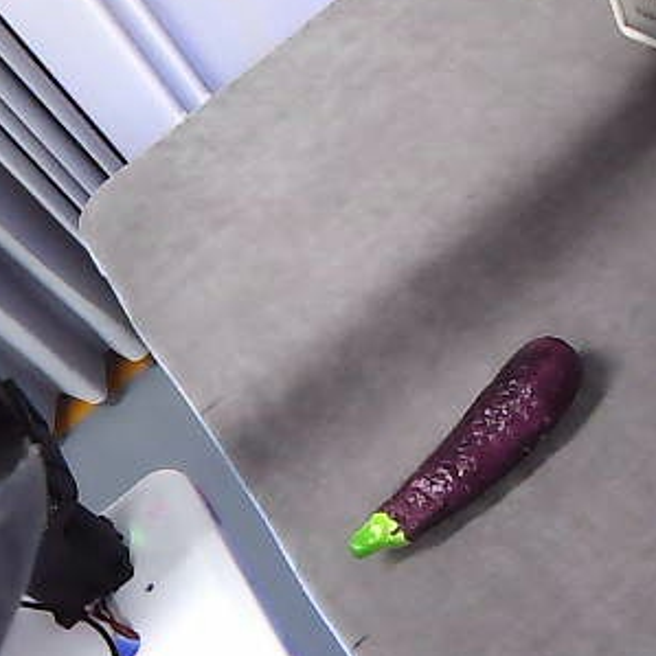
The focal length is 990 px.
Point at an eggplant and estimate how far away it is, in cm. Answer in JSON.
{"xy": [472, 439], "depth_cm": 55.5}
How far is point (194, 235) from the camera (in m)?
0.828
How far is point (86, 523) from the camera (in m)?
0.617
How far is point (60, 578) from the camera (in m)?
0.601
